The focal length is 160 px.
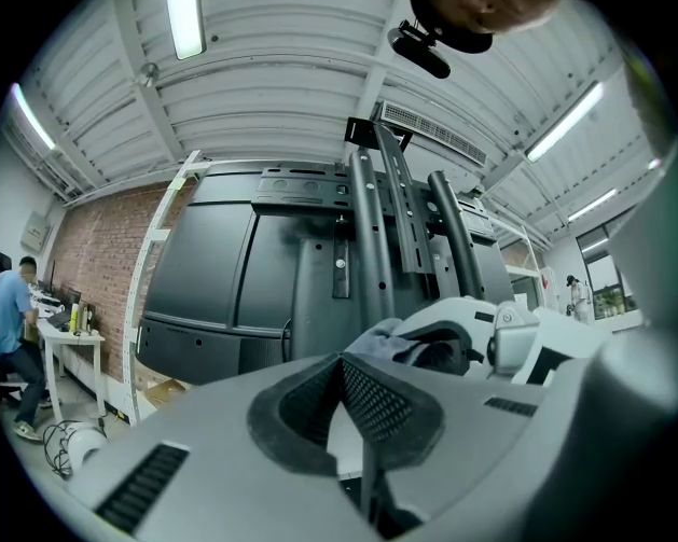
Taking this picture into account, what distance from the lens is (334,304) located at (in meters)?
0.285

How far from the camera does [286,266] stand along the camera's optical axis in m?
0.331

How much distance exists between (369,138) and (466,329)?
2.355 ft

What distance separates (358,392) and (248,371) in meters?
0.248

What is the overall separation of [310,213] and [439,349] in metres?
0.303

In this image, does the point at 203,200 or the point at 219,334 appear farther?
the point at 203,200

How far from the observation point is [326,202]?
0.309m

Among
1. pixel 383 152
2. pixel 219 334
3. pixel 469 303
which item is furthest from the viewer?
pixel 383 152

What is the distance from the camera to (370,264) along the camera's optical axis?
0.226 metres

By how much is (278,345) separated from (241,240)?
0.246 m

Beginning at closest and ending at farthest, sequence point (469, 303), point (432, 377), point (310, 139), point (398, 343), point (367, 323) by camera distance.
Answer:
point (432, 377), point (469, 303), point (398, 343), point (367, 323), point (310, 139)

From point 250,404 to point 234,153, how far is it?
2370 mm

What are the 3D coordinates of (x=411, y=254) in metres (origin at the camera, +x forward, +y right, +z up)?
(0.295, 0.138, 0.031)

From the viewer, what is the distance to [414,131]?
41.40 inches

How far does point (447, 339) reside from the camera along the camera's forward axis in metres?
0.132

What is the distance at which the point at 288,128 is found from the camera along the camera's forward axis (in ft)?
4.260

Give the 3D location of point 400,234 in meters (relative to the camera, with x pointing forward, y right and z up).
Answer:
(0.307, 0.121, 0.073)

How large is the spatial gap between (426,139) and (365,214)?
60.52 inches

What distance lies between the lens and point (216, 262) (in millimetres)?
311

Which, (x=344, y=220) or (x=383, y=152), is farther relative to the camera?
(x=383, y=152)

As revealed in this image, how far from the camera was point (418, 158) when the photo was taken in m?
1.271

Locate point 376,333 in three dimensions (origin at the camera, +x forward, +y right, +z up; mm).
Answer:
(169, 41, -68)

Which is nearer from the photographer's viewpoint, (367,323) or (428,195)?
(367,323)
